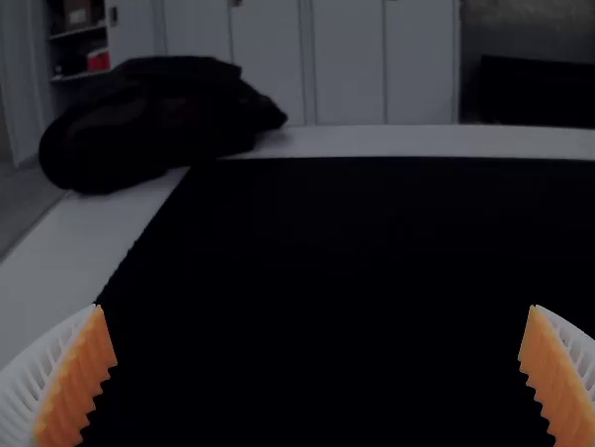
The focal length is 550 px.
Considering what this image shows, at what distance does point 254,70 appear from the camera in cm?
338.3

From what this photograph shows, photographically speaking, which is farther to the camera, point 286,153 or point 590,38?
point 590,38

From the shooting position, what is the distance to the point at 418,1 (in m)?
3.045

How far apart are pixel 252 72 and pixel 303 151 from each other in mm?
2613

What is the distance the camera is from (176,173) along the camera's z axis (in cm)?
89.5

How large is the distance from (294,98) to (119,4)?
132.8 centimetres

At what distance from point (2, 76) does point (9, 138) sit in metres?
0.458

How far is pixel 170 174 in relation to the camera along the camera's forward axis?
0.897m

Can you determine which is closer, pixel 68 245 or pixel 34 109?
pixel 68 245

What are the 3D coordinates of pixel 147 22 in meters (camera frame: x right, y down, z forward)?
(-0.981, -1.300, 3.170)

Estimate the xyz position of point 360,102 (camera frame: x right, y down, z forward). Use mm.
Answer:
(398, -778, 3413)

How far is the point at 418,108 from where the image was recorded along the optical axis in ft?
11.119

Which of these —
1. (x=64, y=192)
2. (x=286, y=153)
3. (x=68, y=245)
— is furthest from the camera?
(x=64, y=192)

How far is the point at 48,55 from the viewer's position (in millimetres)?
3416

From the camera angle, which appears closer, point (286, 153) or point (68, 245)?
point (68, 245)

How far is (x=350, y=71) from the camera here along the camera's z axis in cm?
332.3

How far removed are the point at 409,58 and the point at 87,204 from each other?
111.35 inches

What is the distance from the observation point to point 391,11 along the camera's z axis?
3.098m

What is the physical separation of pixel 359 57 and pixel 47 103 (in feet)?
7.387

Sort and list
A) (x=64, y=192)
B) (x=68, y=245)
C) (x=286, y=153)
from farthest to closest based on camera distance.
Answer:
(x=64, y=192) → (x=286, y=153) → (x=68, y=245)

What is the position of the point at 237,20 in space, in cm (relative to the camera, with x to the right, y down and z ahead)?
(-39.1, -129.3, 323.2)

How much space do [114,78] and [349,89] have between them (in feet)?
8.573

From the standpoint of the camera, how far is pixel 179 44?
334.3 centimetres
